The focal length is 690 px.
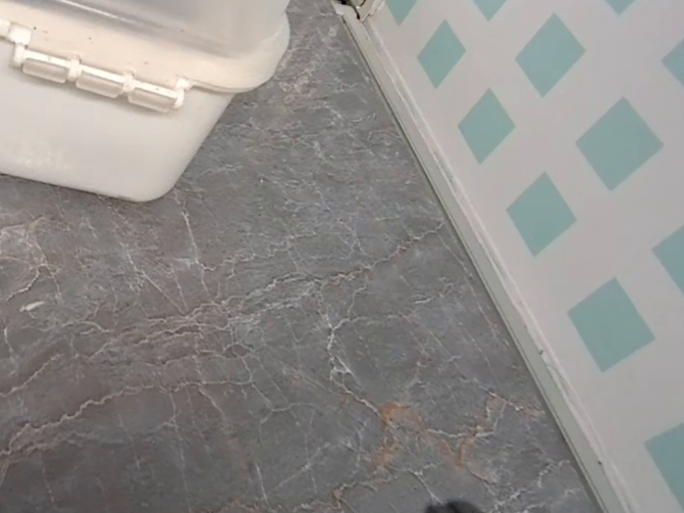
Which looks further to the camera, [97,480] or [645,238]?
[645,238]

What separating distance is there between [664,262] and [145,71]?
25.1 cm

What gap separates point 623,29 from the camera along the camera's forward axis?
14.91 inches

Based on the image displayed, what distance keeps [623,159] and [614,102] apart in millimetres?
26

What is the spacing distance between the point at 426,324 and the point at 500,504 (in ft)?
0.209

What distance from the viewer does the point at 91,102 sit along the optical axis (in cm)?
20.4

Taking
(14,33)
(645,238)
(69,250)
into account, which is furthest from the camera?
(645,238)

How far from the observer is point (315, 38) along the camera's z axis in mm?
403

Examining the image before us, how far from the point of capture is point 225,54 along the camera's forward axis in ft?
0.676

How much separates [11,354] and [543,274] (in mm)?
288

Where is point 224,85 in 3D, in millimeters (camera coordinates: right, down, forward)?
(-35, -49, 209)

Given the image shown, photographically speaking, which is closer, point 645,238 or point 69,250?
point 69,250

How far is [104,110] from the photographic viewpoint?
0.684 ft

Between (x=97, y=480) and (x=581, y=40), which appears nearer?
(x=97, y=480)

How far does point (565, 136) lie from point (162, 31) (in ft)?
0.847

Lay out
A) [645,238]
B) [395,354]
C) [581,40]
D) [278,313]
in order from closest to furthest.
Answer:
[278,313]
[395,354]
[645,238]
[581,40]

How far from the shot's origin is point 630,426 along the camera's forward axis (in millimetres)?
372

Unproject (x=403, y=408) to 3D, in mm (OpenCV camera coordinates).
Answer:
(17, 49, 274)

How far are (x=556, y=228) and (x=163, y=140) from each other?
0.236 meters

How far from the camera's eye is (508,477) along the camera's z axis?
283mm

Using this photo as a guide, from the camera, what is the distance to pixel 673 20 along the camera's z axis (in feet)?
1.188

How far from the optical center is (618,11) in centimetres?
38.1

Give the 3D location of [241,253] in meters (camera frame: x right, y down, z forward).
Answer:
(-0.039, -0.001, 0.270)
